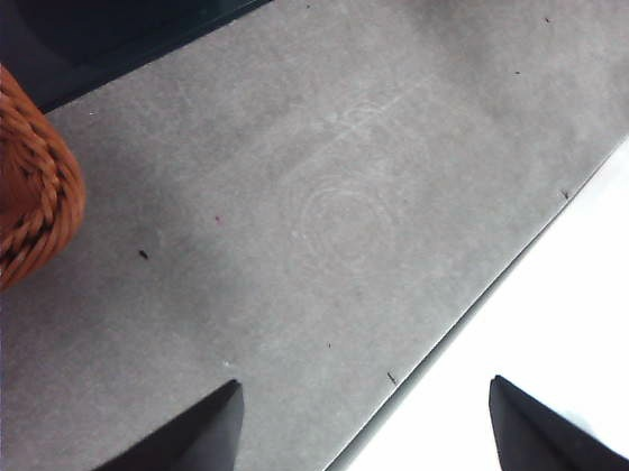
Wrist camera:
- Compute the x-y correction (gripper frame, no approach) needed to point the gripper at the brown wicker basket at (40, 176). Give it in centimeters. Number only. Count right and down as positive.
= (-12.7, -3.6)
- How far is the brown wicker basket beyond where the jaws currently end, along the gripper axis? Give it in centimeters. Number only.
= 9.2
